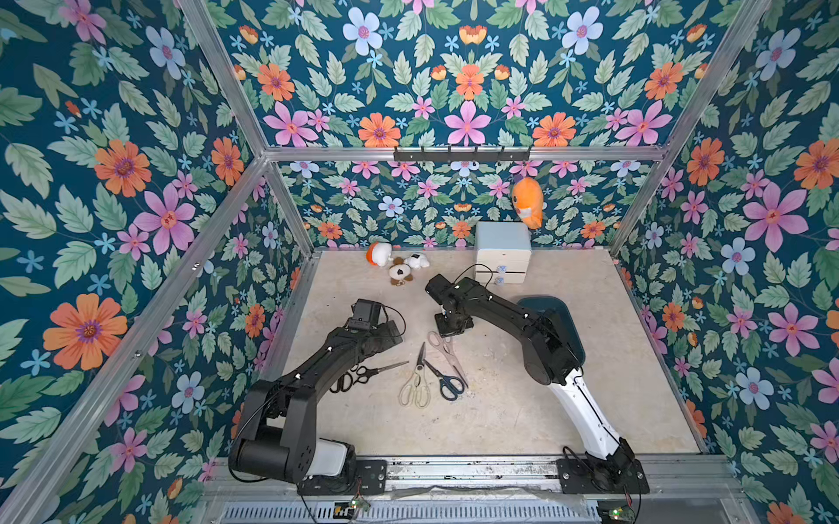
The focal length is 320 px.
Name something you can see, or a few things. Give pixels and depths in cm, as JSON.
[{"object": "white brown plush dog", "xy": [400, 272], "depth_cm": 111.3}, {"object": "cream kitchen scissors", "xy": [417, 392], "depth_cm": 87.8}]
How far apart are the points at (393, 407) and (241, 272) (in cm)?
56.3
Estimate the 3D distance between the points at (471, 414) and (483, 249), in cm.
48.4
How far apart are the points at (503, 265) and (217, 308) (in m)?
0.811
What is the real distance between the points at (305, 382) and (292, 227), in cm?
83.0
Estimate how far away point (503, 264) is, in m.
1.044
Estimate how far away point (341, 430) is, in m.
0.833
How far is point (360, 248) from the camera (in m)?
1.264
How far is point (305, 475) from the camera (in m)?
0.458
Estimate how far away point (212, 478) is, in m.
0.764
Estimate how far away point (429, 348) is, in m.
0.965
